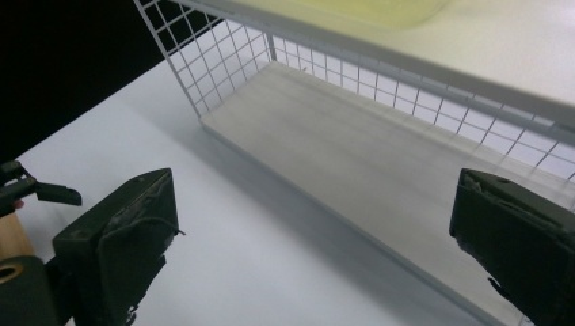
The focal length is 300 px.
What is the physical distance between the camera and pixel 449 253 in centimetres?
25.0

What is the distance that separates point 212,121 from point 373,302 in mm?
285

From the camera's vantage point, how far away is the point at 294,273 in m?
0.277

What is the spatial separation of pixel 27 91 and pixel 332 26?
998mm

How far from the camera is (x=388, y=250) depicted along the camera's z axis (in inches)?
10.37

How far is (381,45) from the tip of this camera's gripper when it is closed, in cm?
6.8

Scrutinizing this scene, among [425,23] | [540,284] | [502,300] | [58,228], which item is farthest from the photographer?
[58,228]

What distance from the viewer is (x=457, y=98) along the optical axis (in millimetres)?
120

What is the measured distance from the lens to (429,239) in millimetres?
259

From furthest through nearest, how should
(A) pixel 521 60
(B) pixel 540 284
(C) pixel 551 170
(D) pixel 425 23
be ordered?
(C) pixel 551 170
(D) pixel 425 23
(A) pixel 521 60
(B) pixel 540 284

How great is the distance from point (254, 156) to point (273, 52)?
197 millimetres

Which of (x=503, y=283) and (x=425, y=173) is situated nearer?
(x=503, y=283)

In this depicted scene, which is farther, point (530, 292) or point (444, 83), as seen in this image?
point (444, 83)

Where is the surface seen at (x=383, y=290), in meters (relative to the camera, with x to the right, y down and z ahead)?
(0.084, 0.111, 0.255)

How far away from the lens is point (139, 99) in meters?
0.479

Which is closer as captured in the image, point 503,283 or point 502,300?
point 503,283

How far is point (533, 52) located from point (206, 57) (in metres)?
0.491

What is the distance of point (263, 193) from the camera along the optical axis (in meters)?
0.335

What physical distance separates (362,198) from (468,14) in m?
0.192

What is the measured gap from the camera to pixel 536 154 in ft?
1.005

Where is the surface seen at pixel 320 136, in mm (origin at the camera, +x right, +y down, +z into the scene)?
(40, -31, 350)

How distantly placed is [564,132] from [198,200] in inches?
12.55

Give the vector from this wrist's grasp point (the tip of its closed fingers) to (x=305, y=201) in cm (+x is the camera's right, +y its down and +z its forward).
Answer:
(1.1, 3.6, 20.6)

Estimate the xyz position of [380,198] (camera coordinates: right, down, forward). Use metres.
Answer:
(0.092, 0.036, 0.290)

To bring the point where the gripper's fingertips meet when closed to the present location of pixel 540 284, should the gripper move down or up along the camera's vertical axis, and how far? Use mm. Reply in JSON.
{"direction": "down", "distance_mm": 20}

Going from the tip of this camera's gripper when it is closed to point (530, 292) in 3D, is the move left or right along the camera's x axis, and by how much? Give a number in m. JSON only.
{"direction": "right", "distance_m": 0.047}

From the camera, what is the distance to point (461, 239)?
8.7cm
